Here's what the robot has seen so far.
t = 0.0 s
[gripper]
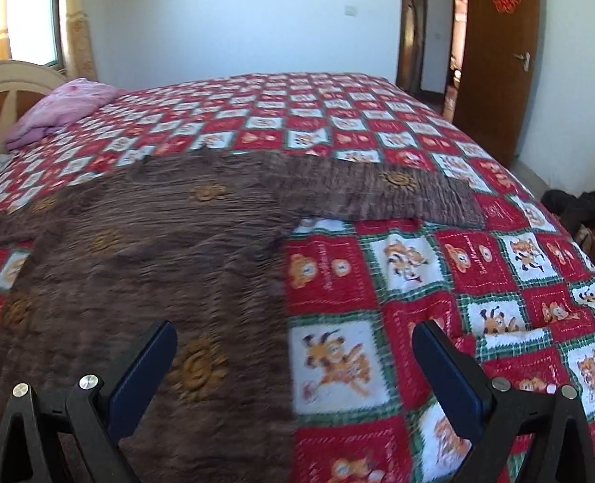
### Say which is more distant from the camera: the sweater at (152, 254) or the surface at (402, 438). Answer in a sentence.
I'd go with the sweater at (152, 254).

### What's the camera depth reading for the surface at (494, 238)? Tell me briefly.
29.7 cm or so.

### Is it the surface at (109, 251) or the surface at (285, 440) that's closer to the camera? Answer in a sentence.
That would be the surface at (285, 440).

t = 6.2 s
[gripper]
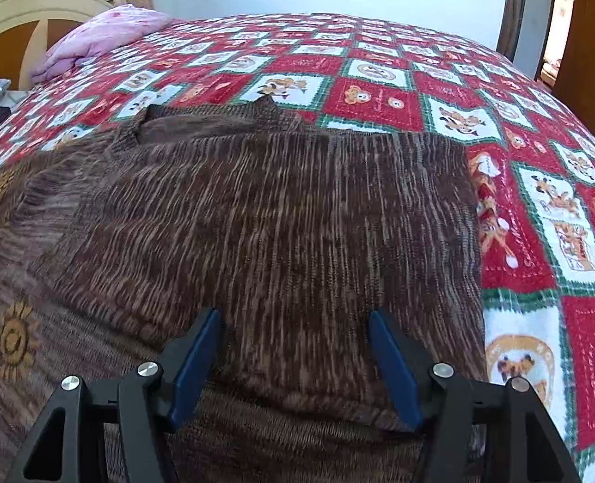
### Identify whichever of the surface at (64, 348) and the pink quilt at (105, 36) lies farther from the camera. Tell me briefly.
The pink quilt at (105, 36), by depth.

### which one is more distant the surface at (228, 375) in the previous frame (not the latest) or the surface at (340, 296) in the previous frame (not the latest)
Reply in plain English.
The surface at (340, 296) in the previous frame (not the latest), I'd say.

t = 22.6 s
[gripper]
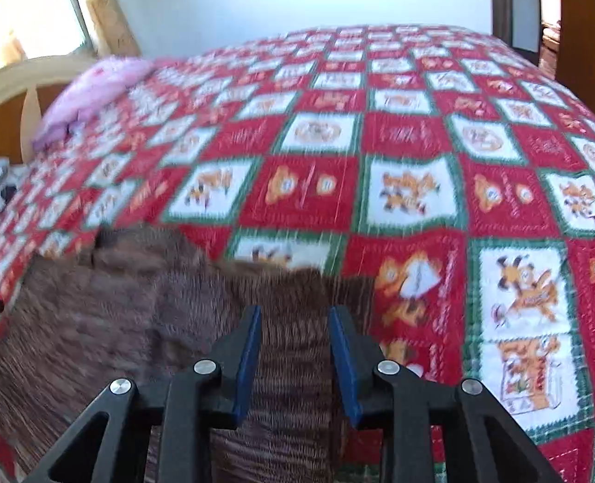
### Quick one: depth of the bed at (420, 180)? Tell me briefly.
Maybe 22.6 cm.

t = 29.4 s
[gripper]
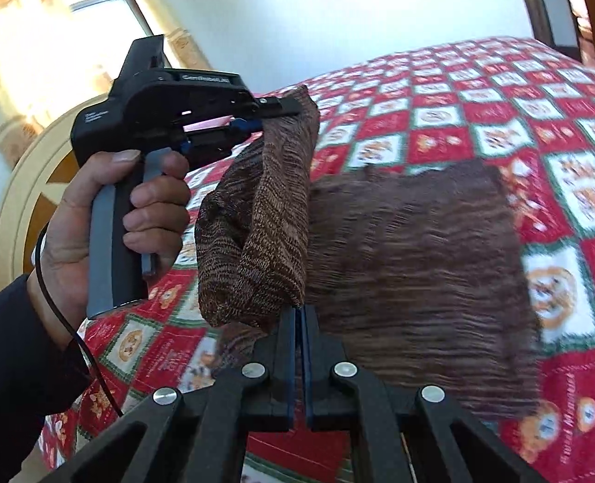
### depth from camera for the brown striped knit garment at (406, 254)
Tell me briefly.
21.9 cm, roughly.

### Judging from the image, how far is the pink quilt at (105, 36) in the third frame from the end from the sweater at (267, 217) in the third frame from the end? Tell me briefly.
Approximately 117.6 cm.

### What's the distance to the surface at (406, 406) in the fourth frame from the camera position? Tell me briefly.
6.5 cm.

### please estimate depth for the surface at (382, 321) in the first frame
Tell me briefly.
23.3 cm.

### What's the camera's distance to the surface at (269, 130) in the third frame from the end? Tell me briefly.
18.8 cm, roughly.

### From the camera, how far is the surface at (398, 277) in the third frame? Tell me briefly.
Maybe 17.4 cm.

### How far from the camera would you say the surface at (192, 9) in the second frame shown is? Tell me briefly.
151.1 cm from the camera.

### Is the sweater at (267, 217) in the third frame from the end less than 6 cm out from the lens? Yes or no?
No.

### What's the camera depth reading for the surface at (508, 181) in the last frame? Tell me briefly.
22.8 cm, roughly.

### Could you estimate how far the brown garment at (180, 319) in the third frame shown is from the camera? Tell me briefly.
17.2 cm.

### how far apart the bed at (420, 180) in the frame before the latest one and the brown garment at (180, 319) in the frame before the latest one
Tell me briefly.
Around 21.8 cm, point to point.

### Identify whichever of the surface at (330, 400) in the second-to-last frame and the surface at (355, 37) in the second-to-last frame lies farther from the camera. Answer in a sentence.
The surface at (355, 37) in the second-to-last frame is deeper.

